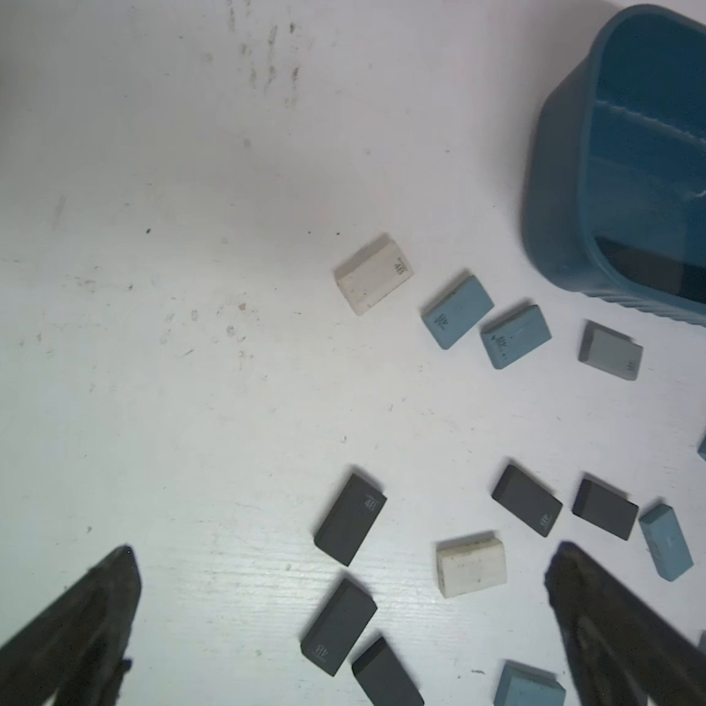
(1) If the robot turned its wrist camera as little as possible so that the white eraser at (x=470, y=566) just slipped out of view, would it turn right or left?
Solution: Left
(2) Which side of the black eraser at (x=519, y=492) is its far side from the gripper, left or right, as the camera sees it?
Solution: Right
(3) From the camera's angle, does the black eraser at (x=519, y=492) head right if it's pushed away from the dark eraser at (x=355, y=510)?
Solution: Yes
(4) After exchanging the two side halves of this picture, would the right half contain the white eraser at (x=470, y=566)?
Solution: No
